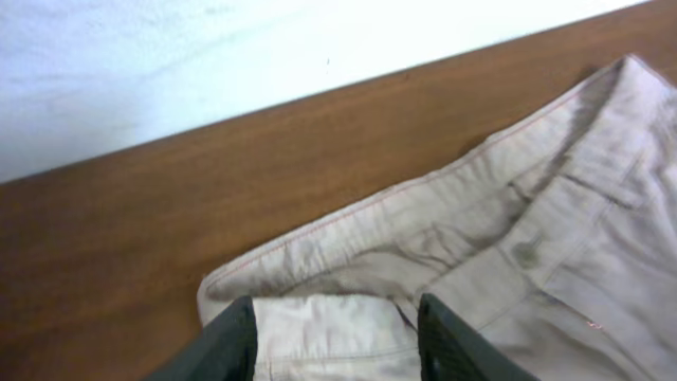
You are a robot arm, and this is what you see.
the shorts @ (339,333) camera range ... 0.24 m
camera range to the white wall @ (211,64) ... 0.27 m
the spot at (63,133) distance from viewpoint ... 0.29 m
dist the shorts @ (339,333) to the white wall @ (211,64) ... 0.23 m
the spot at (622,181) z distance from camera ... 0.27 m
